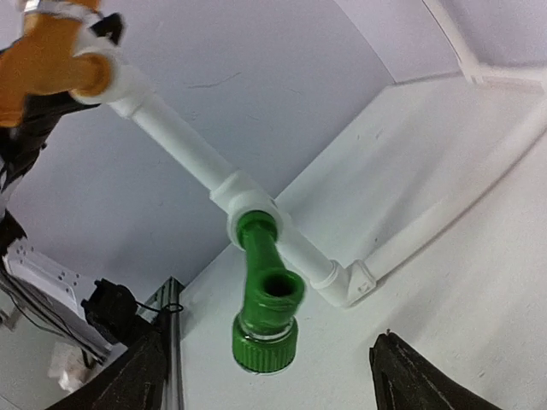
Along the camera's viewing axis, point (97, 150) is 21.6 inches out.
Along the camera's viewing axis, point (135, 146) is 22.4 inches out.
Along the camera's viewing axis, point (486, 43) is 14.5 inches out.
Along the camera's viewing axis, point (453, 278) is 8.3 inches out.
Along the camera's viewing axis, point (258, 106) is 24.2 inches out.
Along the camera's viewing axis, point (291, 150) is 25.7 inches out.
